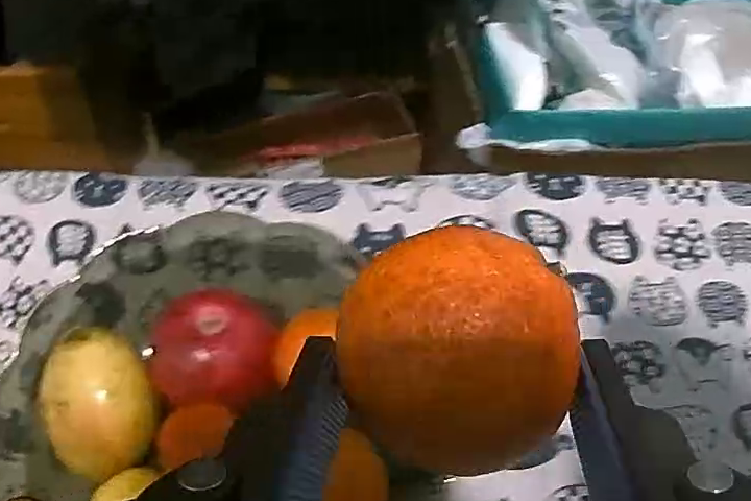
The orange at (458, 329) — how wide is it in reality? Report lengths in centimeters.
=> 4.1 centimeters.
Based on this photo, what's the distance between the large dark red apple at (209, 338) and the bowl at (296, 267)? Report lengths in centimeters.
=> 9.7 centimeters.
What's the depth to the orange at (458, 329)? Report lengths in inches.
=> 3.9 inches.
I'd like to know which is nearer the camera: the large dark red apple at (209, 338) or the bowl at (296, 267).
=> The large dark red apple.
